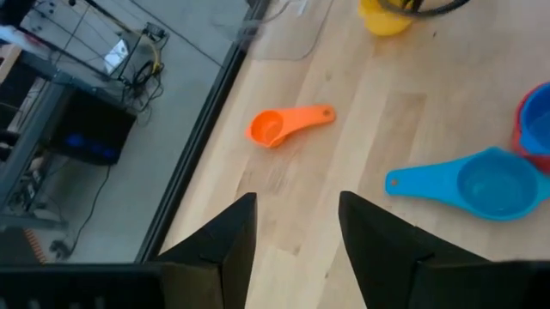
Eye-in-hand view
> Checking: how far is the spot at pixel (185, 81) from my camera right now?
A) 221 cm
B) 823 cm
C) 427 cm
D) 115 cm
A
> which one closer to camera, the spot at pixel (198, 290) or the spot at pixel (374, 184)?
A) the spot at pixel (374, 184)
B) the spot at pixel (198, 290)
B
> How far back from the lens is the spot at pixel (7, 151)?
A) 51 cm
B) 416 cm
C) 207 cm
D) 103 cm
C
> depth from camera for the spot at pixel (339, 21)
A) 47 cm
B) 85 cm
A
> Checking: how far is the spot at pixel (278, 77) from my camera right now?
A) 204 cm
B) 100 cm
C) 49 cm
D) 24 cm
C
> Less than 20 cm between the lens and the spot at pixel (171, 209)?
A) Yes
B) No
B
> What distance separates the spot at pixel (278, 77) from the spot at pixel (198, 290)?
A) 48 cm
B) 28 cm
A
